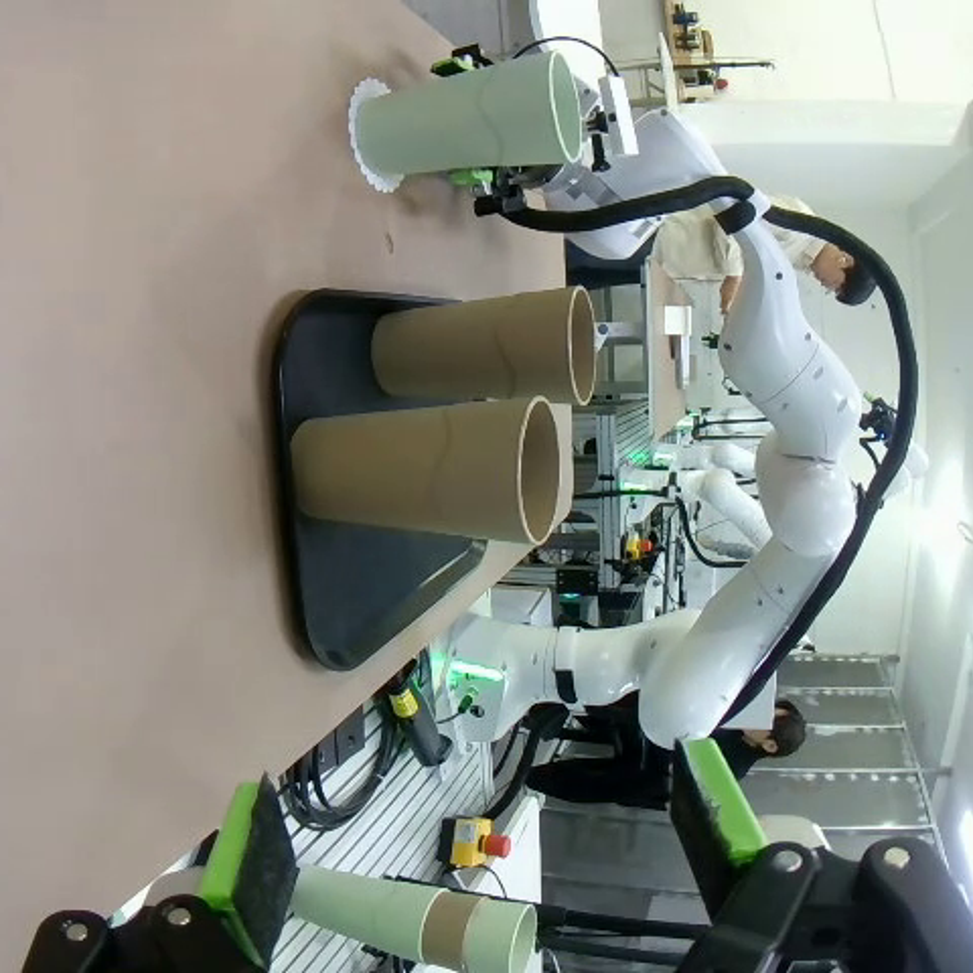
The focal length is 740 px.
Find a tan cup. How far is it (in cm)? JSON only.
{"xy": [524, 343], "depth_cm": 48.2}
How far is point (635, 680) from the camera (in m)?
0.943
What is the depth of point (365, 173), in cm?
53.0
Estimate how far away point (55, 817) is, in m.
0.269
